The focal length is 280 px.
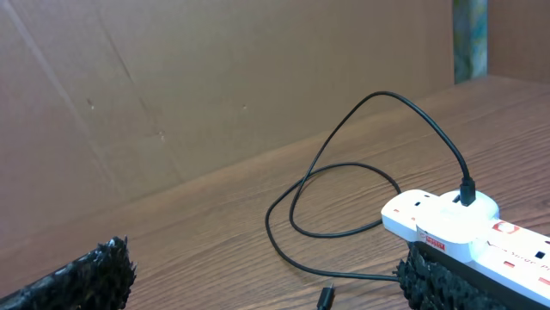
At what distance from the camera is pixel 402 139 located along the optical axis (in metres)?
0.498

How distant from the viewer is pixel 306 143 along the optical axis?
2.030 feet

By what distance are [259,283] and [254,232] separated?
90mm

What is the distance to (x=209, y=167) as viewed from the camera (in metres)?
0.646

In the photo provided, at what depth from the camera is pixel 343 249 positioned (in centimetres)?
32.7

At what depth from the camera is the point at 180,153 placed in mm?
627

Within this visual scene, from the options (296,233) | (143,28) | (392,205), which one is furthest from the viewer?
(143,28)

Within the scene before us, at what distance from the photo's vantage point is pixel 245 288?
32.4 cm

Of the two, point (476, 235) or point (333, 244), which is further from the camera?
point (333, 244)

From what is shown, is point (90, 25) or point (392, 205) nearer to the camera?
point (392, 205)

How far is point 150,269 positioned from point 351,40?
1.828 feet

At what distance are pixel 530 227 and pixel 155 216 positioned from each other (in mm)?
559

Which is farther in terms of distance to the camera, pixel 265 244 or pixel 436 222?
pixel 265 244

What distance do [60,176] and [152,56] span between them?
34.2cm

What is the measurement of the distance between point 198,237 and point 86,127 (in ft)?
1.183

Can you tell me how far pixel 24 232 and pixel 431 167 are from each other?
0.870m

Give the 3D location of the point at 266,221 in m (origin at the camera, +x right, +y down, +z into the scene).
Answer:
(-0.008, 0.101, 0.417)

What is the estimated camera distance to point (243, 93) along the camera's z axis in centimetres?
59.5

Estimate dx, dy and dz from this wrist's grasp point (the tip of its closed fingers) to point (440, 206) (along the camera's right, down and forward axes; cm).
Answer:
(16.2, 1.5, 17.1)

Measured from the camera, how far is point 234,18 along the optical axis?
0.539 meters

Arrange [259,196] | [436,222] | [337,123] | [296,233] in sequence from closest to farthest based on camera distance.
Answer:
[436,222]
[296,233]
[259,196]
[337,123]

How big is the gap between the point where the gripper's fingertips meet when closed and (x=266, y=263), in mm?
270

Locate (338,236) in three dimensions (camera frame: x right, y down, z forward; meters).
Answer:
(0.082, 0.102, 0.346)

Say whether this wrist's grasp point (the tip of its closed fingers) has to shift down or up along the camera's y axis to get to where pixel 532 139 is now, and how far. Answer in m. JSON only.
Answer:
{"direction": "up", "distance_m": 0.054}

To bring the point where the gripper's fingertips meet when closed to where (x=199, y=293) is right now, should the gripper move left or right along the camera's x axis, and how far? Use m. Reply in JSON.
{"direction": "left", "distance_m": 0.088}

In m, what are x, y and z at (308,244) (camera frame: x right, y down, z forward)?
(0.045, 0.115, 0.351)

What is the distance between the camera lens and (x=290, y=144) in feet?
2.101
